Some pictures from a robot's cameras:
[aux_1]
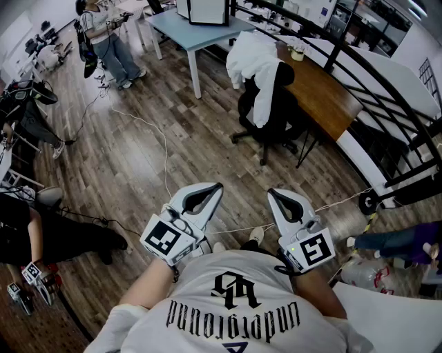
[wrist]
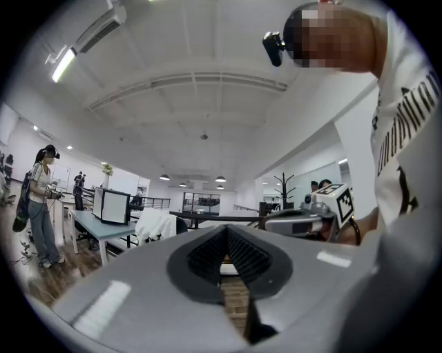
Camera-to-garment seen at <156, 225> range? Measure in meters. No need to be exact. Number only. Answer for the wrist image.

0.5

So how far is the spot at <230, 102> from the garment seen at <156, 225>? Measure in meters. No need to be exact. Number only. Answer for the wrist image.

2.8

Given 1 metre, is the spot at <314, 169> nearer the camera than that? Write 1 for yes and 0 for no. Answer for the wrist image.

0

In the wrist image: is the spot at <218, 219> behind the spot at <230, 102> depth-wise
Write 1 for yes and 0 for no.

0

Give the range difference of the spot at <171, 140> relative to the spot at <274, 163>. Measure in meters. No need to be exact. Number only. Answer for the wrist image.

1.8

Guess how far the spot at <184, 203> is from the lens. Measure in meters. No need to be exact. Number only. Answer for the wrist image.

7.1

